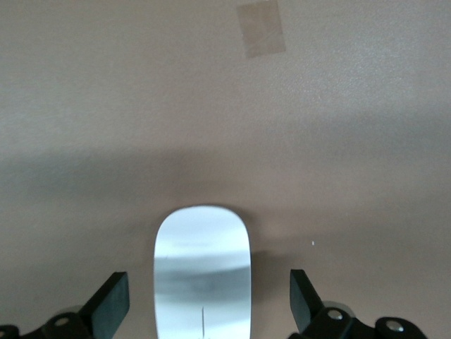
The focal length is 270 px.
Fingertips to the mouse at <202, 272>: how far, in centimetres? around 0.6 centimetres
